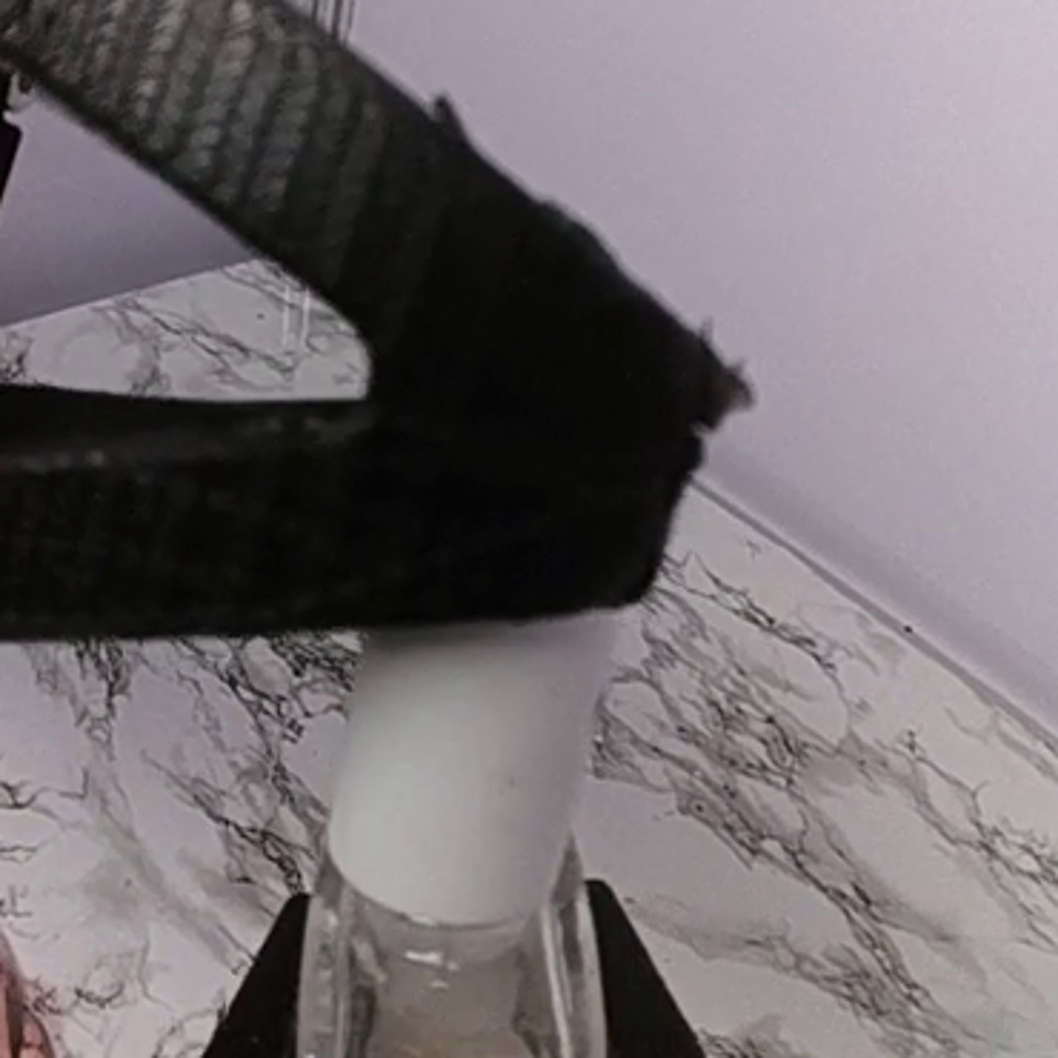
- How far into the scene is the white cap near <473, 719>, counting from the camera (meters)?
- That's 0.056 meters.
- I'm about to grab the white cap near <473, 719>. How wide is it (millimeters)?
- 16 millimeters, roughly.
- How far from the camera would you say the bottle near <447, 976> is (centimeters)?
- 6.5 centimeters.
